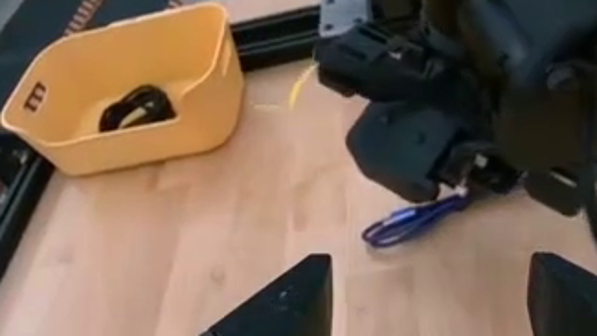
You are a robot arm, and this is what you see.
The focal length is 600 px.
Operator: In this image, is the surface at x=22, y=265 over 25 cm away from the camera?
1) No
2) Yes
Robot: 2
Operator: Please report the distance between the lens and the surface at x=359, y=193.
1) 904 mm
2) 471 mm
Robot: 2
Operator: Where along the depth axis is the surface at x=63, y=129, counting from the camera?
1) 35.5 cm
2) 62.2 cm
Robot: 2
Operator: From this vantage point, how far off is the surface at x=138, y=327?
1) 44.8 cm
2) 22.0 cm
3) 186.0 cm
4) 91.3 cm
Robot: 1
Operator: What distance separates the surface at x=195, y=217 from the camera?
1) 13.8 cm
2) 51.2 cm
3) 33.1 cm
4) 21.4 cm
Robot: 2
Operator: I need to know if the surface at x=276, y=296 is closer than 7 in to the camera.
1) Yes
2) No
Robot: 1
